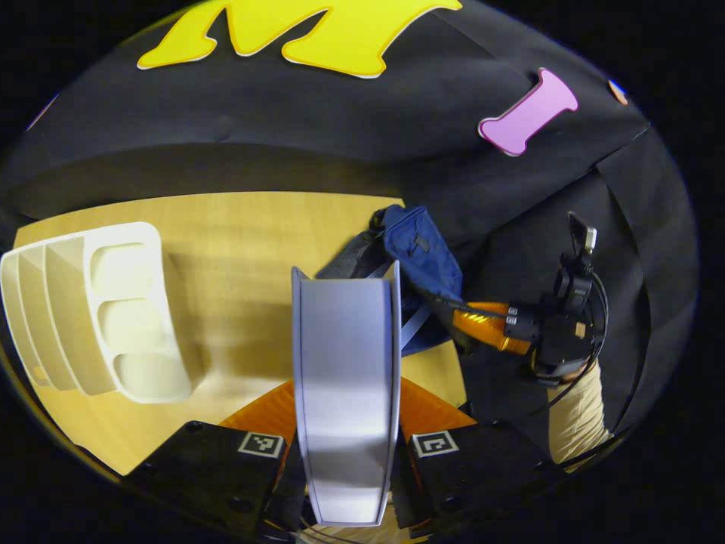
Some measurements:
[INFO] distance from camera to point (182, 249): 0.33 m.
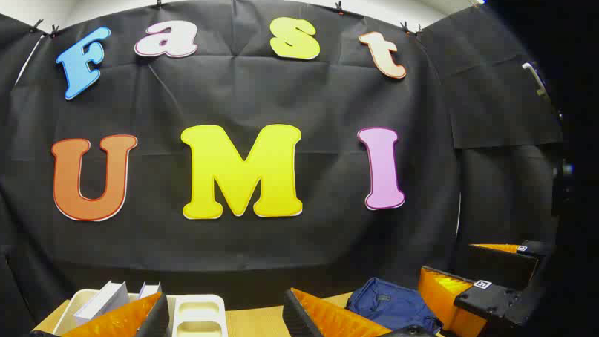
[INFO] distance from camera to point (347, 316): 0.10 m.
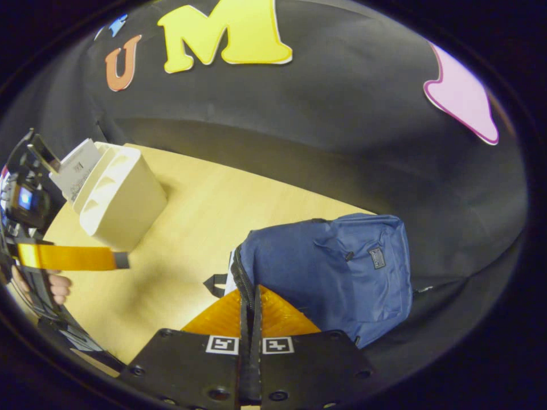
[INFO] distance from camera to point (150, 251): 0.38 m.
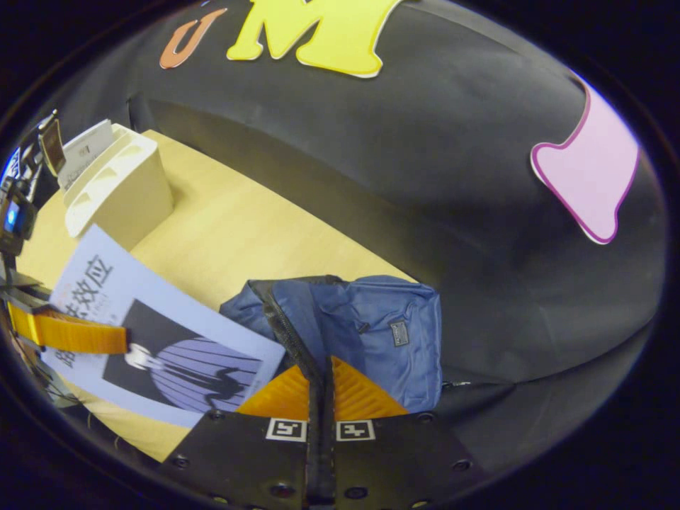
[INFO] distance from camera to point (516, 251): 0.28 m.
